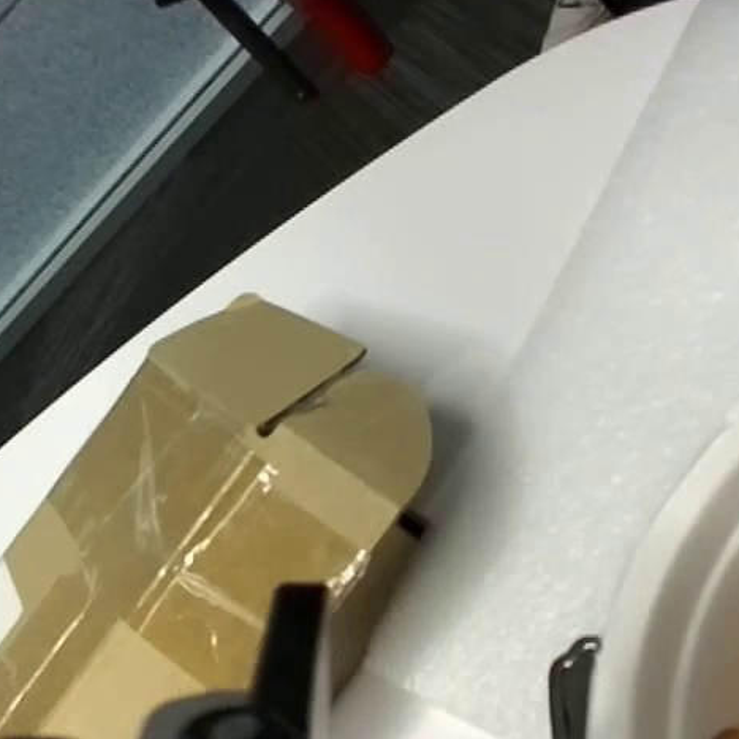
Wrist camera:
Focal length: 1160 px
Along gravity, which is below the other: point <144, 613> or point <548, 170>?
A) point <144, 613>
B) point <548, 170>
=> B
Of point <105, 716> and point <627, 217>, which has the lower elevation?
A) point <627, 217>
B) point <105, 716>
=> A
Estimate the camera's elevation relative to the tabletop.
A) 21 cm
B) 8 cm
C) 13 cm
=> A
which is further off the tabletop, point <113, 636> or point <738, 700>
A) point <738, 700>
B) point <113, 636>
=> B
